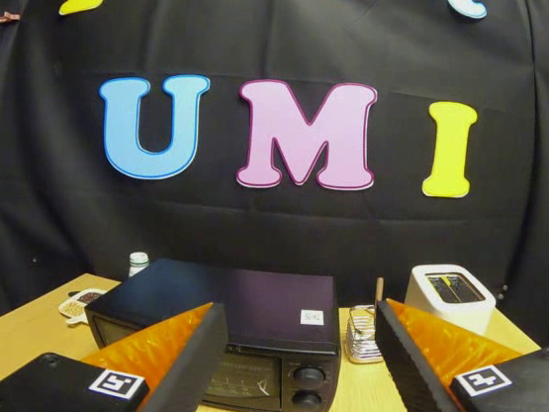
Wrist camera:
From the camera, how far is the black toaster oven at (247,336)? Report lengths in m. Approximately 0.345 metres
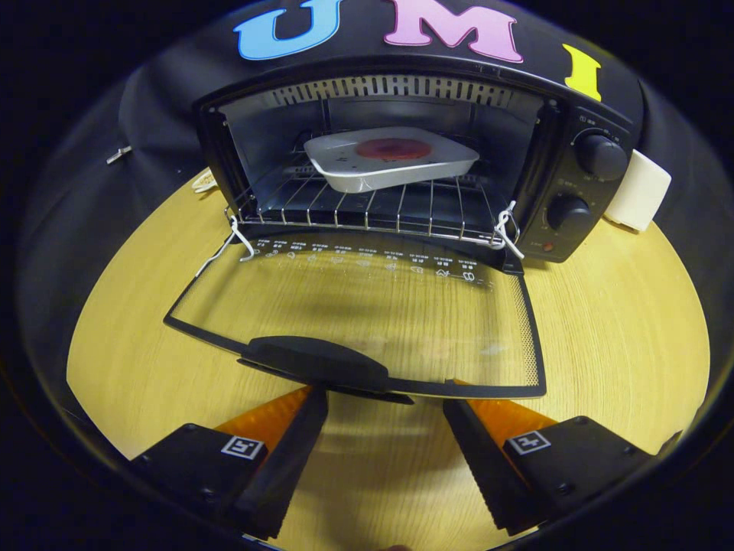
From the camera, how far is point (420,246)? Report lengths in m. Approximately 0.230 metres
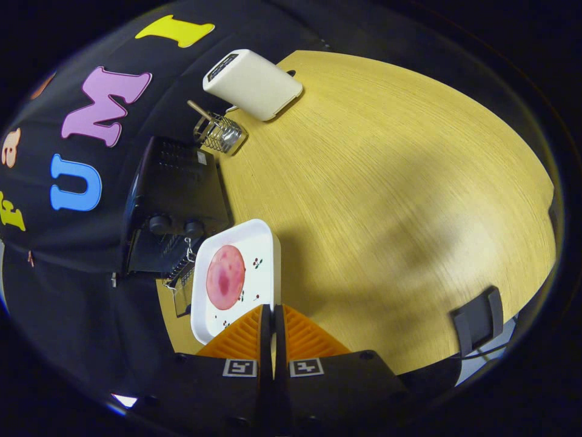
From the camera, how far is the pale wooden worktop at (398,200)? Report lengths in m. Approximately 0.195 metres
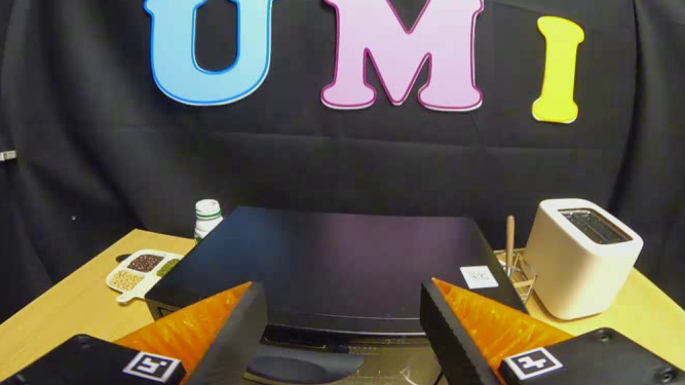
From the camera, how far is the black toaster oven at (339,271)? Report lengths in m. Approximately 0.298 metres
